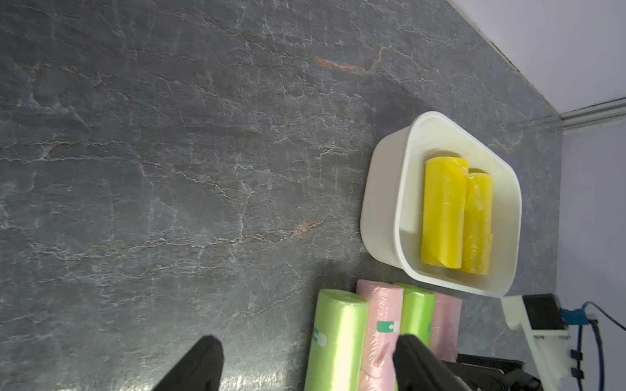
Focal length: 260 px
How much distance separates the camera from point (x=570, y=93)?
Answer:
62.4 centimeters, roughly.
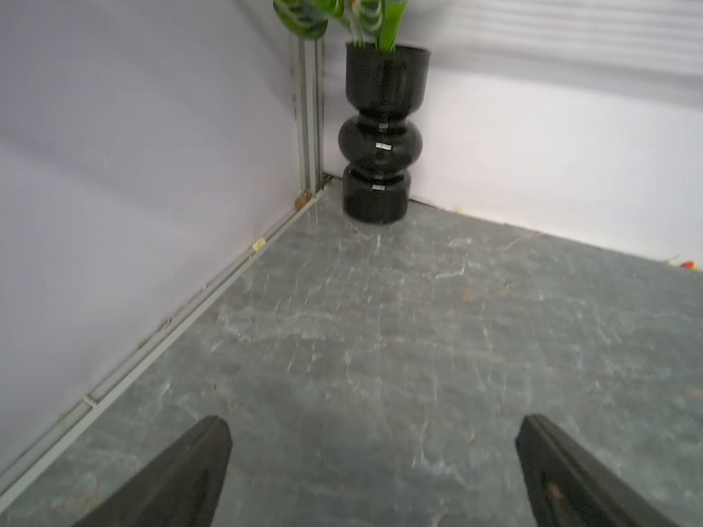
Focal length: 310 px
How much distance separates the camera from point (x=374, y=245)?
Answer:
36.5 centimeters, roughly.
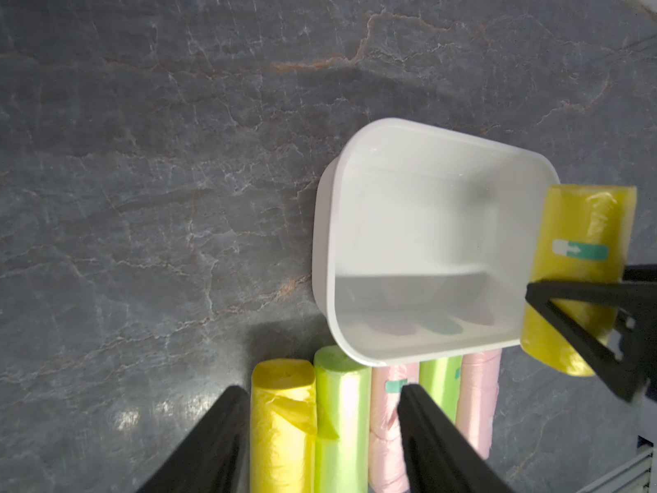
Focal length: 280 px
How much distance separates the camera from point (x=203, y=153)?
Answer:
20.1 centimeters, roughly.
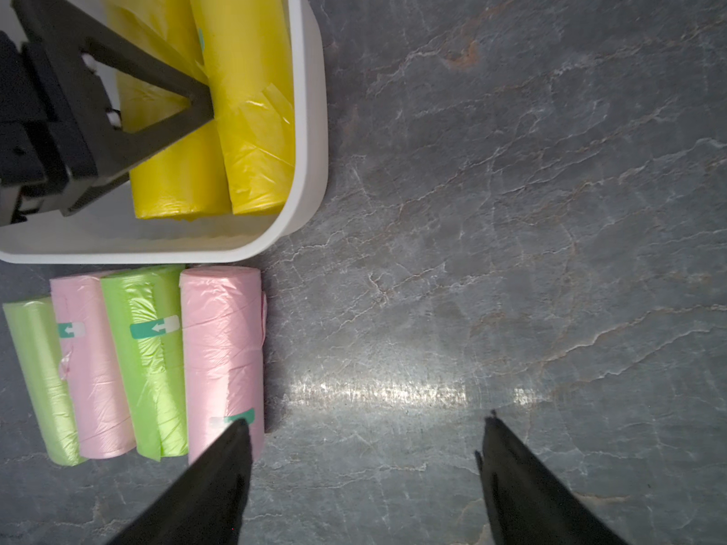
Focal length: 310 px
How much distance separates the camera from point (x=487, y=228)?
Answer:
18.8 centimeters, roughly.
